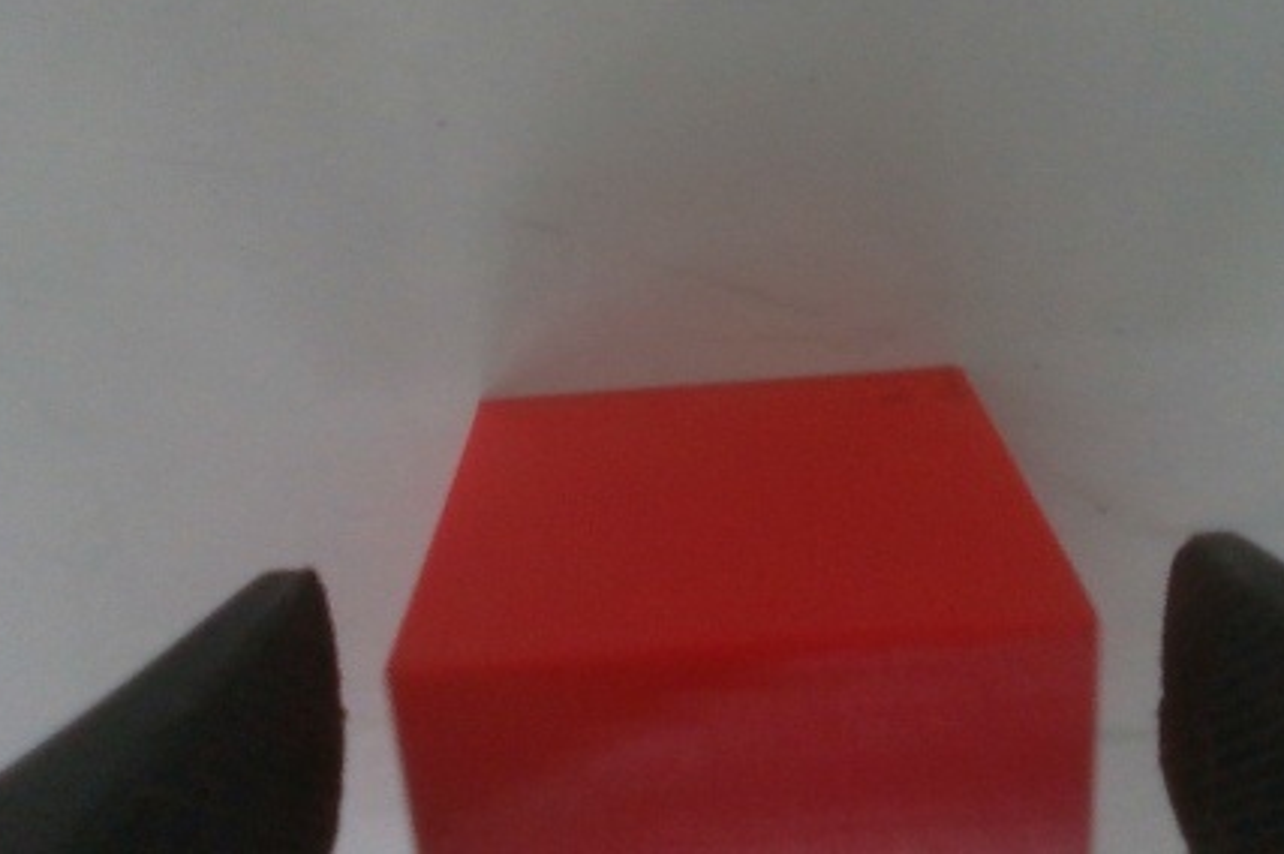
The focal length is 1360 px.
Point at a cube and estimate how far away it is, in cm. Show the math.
Pixel: (744, 599)
Edge pixels: (407, 610), (1093, 610)
Apparent span = 1093 − 407 = 686 px
Real span ≈ 5.3 cm
Distance from the camera = focal length × real span ÷ apparent span = 1360 × 5.3 ÷ 686 = 10.5 cm
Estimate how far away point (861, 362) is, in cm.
14.4
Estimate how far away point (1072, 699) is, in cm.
10.3
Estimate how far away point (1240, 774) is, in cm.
10.4
